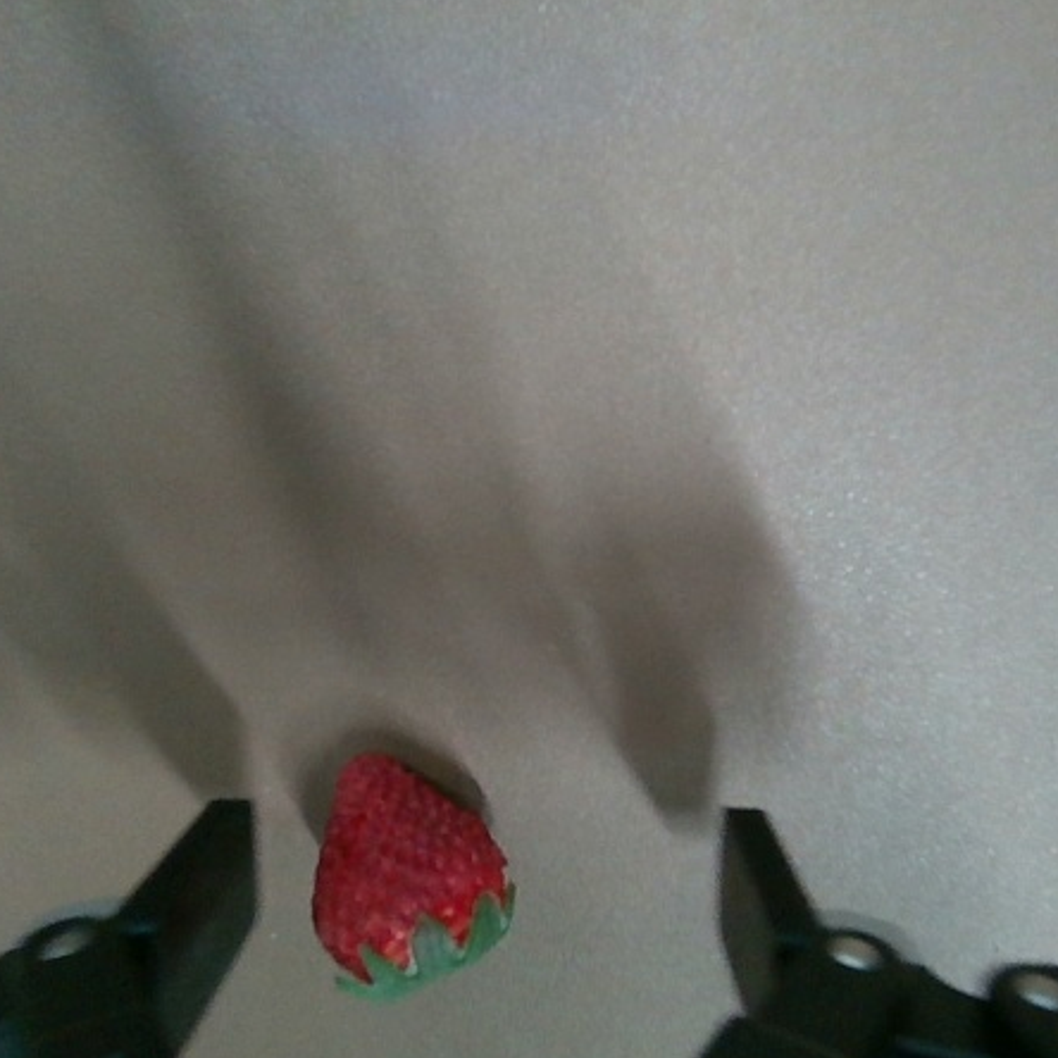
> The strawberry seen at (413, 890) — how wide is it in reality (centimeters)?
2.9
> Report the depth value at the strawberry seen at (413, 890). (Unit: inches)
5.4
